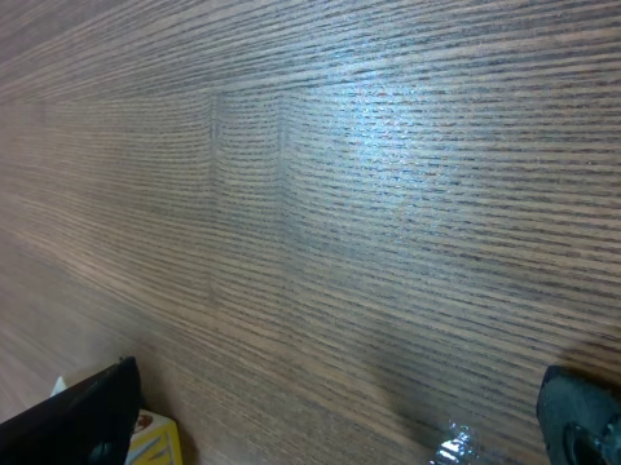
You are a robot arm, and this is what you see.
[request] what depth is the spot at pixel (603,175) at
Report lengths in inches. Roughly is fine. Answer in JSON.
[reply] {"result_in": 3}
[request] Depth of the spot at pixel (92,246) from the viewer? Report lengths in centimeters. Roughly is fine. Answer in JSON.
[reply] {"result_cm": 21}
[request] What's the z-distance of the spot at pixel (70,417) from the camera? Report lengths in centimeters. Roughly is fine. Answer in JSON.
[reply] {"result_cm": 7}
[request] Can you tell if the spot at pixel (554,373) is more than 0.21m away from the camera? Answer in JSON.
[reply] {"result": false}
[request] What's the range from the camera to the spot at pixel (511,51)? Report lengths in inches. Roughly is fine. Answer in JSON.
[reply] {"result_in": 3}
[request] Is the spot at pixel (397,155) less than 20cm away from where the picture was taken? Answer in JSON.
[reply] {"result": true}
